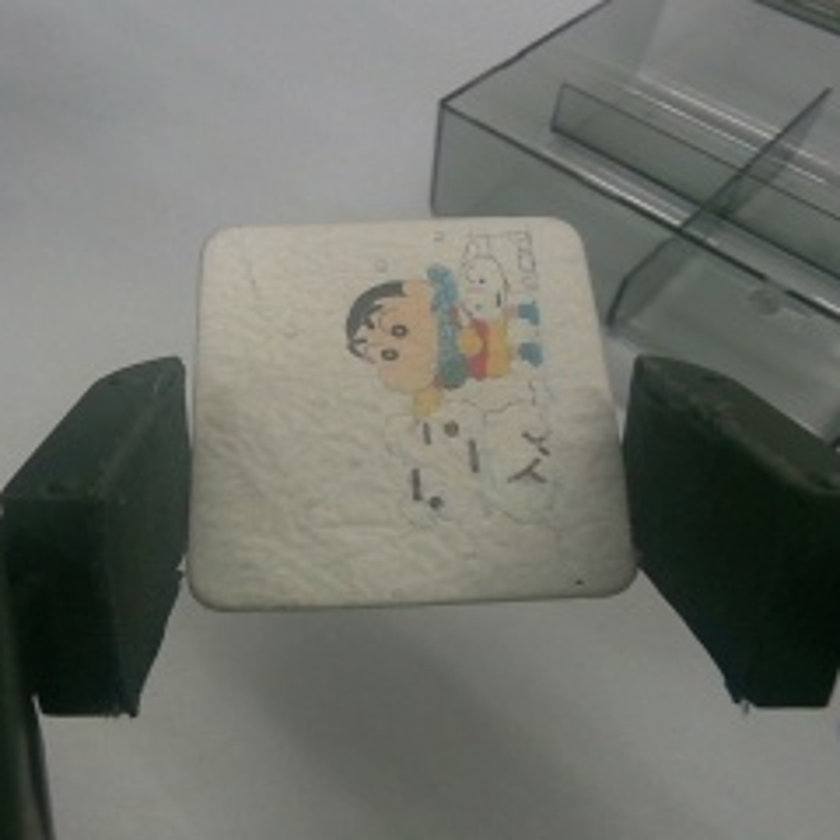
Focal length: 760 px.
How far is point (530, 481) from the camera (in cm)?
9.1
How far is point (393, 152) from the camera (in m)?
0.247
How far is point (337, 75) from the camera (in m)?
0.272
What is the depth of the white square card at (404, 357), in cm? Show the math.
Real span ≈ 5.0 cm
Endpoints: (399, 221), (414, 602)
Span in the image = √((414 - 399)² + (602 - 221)²) = 381 px
Distance from the camera = focal length · real span / span in the image = 760 · 5.0 / 381 = 10.0 cm
